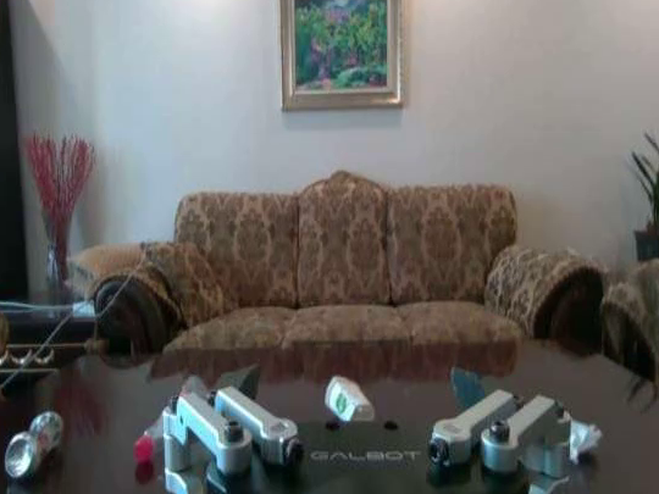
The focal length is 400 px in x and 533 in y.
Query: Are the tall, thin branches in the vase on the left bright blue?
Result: No, the branches in the vase on the left are red.
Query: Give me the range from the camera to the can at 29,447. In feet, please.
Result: 2.3 ft.
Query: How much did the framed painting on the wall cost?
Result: I can't tell the painting's price from a photo.
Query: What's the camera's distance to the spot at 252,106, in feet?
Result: 8.8 ft.
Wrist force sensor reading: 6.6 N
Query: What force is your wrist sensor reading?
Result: My wrist force sensor is reading 6.6 N.
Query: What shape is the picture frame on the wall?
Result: Rectangular
